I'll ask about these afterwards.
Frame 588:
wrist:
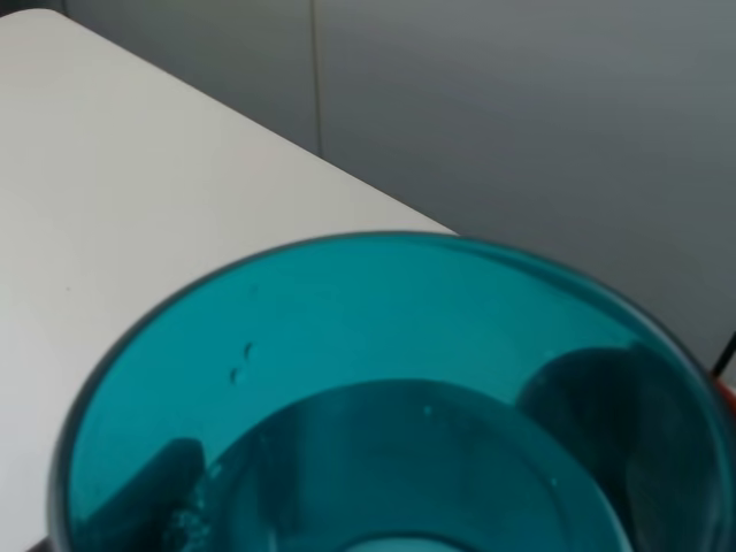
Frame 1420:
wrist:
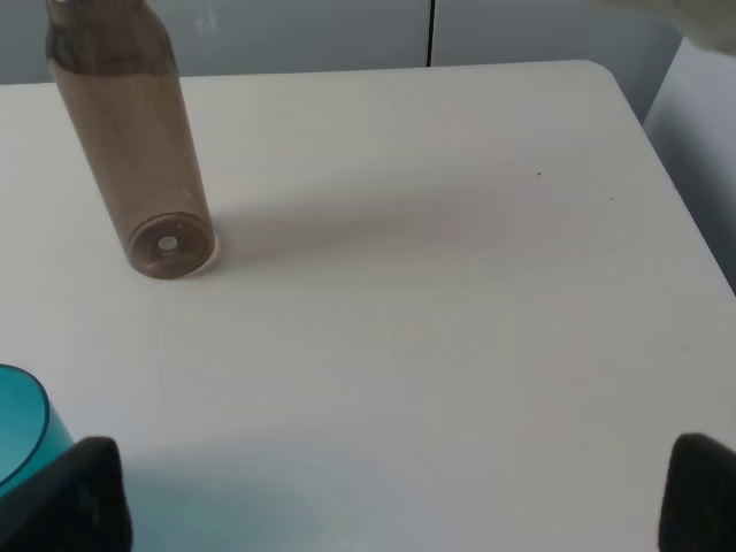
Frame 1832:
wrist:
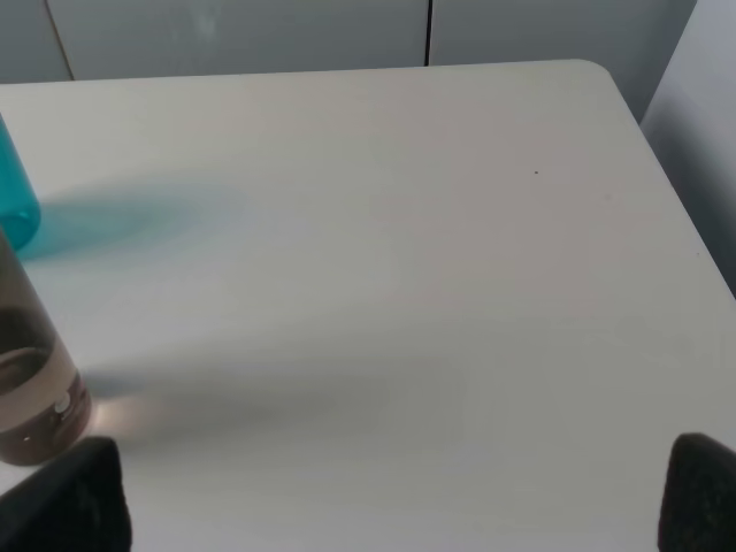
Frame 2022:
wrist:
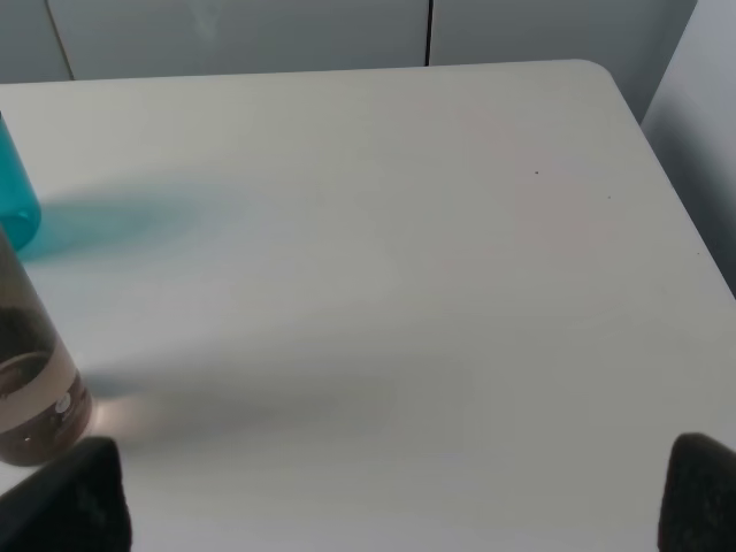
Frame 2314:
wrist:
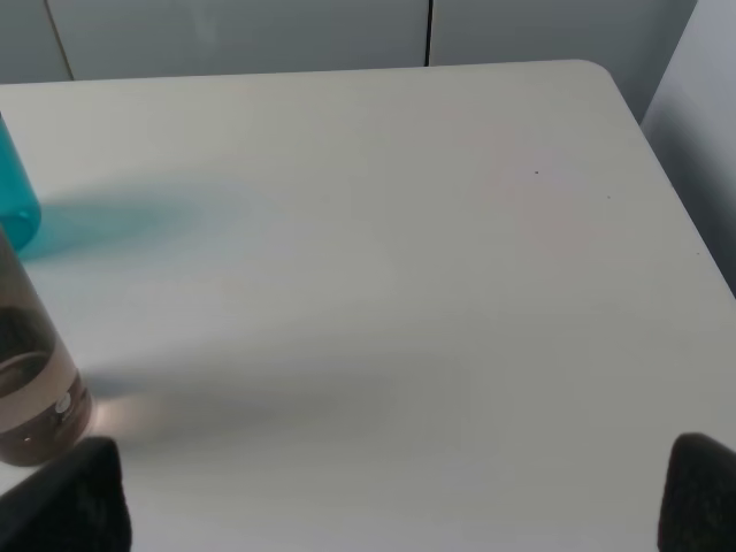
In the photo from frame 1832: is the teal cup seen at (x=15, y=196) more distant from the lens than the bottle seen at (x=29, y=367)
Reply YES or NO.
YES
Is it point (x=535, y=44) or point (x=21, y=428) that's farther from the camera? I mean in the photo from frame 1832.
Point (x=535, y=44) is deeper.
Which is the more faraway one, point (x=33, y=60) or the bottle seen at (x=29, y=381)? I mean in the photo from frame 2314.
Probably point (x=33, y=60).
